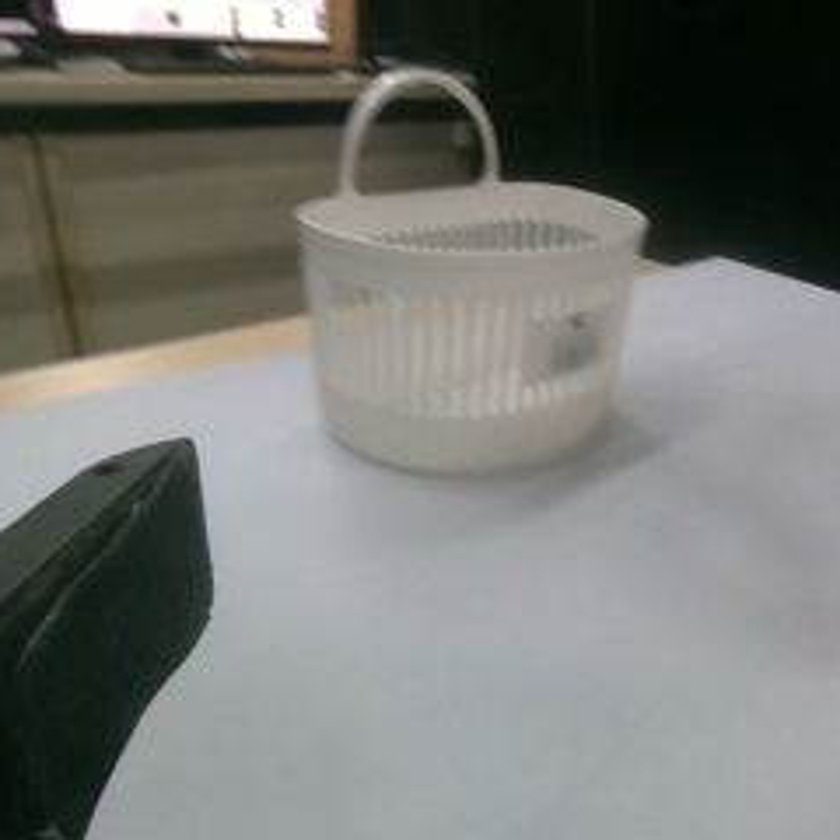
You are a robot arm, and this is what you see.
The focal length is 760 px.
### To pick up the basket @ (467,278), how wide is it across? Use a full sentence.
The real width of the basket @ (467,278) is roughly 139 millimetres.

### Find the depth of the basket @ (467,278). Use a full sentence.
The basket @ (467,278) is at a depth of 281 millimetres.

